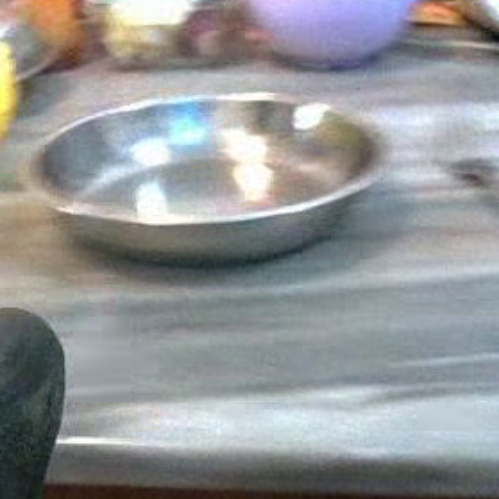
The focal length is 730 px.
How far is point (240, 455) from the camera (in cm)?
22.0
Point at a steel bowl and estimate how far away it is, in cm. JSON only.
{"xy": [201, 170], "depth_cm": 37.3}
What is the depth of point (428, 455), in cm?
21.5
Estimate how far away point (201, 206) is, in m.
0.351
